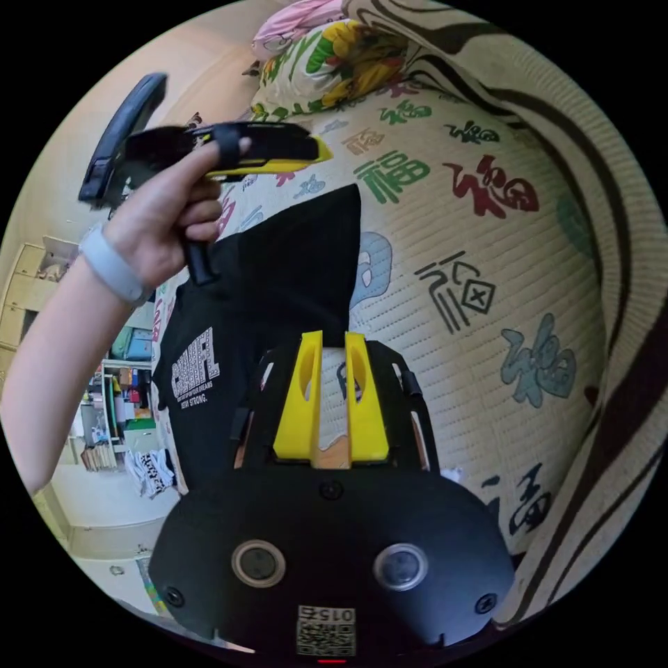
Prompt: What's the distance to the spot at pixel (499,331) from the camera position, in cm? Number only.
Response: 14.2

Prompt: How far back from the lens is the spot at pixel (433,265), in cm? Number only.
Response: 17.9

Prompt: Please tell me whether the spot at pixel (371,186) or the spot at pixel (474,207) is farther from the camera.
Response: spot at pixel (371,186)

